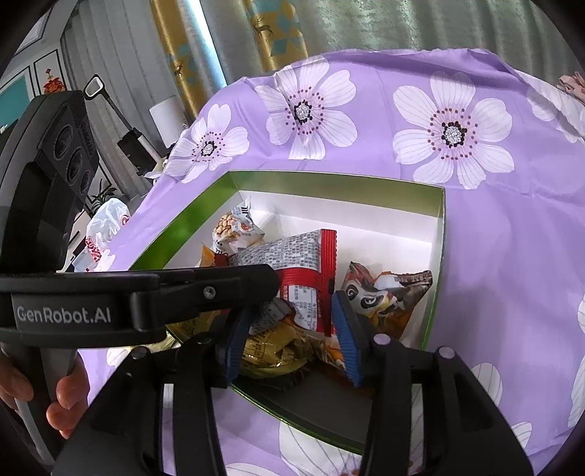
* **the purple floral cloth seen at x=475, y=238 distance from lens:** 18.3cm
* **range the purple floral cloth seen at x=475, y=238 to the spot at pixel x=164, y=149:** 155.4cm
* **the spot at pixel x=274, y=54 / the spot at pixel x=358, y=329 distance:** 92.8cm
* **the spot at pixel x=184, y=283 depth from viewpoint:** 6.8cm
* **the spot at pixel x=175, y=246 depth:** 24.2cm
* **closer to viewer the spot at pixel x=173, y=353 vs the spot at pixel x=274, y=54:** the spot at pixel x=173, y=353
